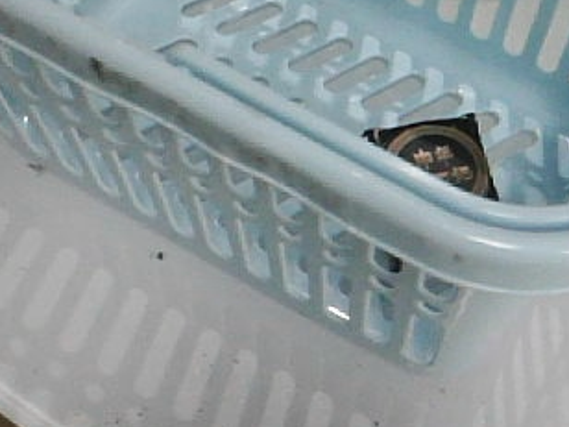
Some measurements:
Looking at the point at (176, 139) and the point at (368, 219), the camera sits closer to the point at (368, 219).
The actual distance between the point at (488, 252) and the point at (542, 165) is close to 23.7 centimeters.
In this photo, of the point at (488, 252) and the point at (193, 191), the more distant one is the point at (193, 191).
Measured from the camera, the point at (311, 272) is 34.5 centimeters away.
